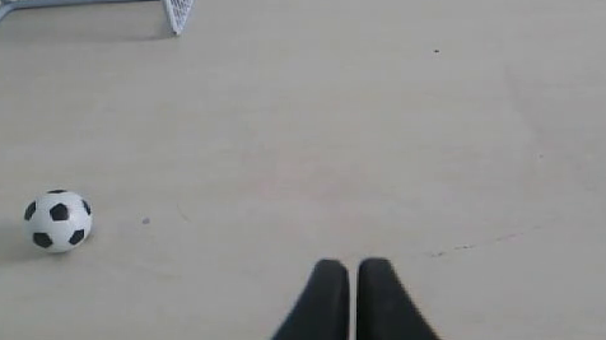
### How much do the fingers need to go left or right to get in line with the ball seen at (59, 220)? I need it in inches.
left 6.4

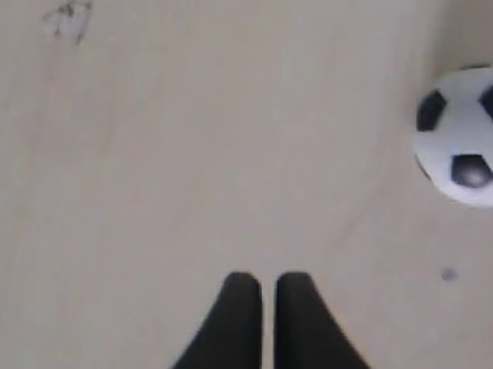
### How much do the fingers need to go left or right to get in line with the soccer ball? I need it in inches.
right 1.9

